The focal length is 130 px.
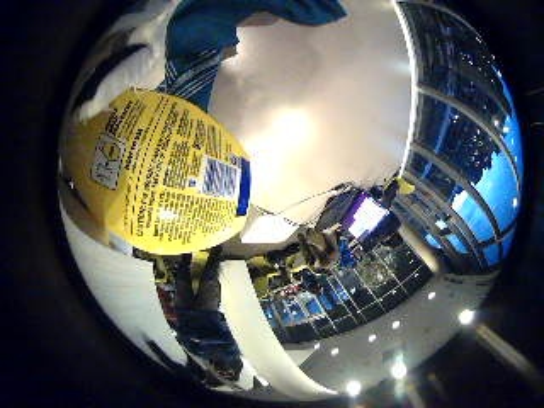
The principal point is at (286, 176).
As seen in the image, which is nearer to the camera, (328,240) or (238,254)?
(328,240)

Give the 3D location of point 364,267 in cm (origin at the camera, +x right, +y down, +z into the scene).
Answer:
(272.5, 352.6, 348.4)

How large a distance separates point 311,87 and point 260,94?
125mm

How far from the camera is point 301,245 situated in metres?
1.893

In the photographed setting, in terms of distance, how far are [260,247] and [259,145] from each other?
2468 millimetres

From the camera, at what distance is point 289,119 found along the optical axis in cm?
29.8

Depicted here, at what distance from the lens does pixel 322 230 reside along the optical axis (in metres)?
0.838

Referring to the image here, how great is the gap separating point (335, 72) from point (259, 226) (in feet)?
4.039

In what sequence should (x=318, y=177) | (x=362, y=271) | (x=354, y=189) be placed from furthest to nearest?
(x=362, y=271), (x=354, y=189), (x=318, y=177)

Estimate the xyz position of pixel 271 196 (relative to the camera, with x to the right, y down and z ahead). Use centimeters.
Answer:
(-6.3, 8.6, 42.4)

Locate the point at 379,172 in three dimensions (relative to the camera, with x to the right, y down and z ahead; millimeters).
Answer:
(636, 12, 787)

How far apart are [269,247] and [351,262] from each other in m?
2.750

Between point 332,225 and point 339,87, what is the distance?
87.3 cm

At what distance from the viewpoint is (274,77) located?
225 millimetres

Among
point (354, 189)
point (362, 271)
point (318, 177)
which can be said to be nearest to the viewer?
point (318, 177)

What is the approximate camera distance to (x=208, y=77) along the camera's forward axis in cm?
15.8

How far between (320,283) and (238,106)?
492.4 centimetres

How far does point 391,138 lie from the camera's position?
616 millimetres

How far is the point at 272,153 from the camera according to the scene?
1.090 feet

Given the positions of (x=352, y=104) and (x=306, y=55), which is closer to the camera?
(x=306, y=55)

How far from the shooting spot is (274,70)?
0.217m

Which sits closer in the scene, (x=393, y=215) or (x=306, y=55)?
(x=306, y=55)

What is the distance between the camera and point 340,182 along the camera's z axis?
0.581 metres
